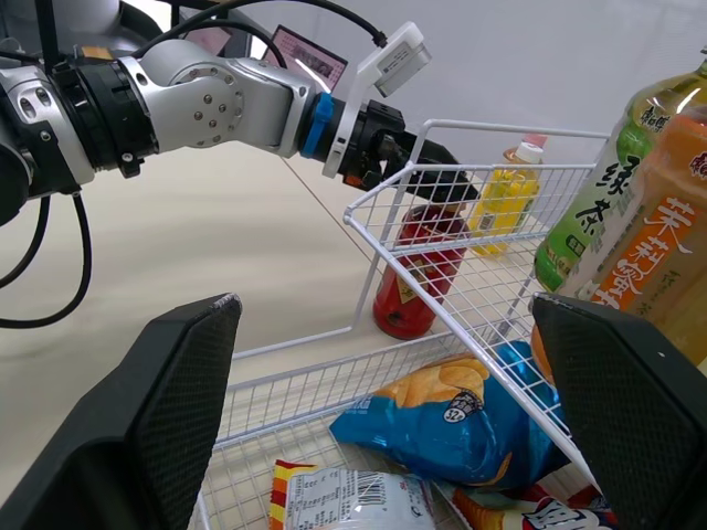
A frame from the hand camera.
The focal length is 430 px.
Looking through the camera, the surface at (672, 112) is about 0.193 metres away.
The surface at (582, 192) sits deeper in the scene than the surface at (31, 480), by 0.187 metres.
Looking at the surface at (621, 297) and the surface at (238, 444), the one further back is the surface at (238, 444).
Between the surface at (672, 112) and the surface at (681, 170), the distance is 0.073 metres.
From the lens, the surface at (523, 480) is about 0.244 metres away.
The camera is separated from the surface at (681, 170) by 0.142 metres.
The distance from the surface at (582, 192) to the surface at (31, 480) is 0.259 metres.
